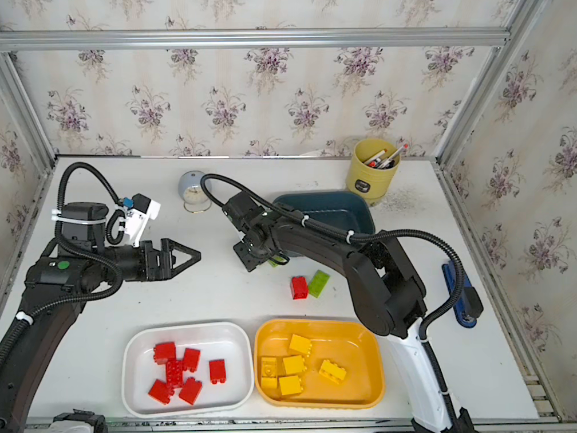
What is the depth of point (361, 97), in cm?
115.0
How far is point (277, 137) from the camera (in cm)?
125.0
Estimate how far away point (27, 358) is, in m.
0.46
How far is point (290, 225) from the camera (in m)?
0.71
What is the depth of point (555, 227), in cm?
88.5
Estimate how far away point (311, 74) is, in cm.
111.2
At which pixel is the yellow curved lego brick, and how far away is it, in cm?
(268, 367), 85.1 cm
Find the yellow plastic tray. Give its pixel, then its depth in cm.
(300, 364), 82.9 cm
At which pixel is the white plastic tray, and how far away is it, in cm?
(168, 369), 81.4 cm
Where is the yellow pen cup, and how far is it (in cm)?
(375, 164), 108.2 cm
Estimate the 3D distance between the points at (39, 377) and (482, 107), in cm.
117.9
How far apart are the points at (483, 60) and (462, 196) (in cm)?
38.0
